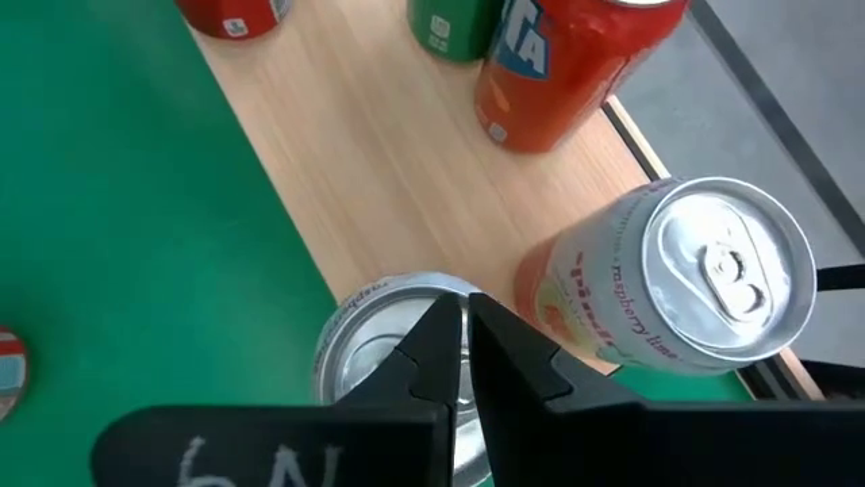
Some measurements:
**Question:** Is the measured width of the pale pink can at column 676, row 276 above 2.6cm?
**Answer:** yes

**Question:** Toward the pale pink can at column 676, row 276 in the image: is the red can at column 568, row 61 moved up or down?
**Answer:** down

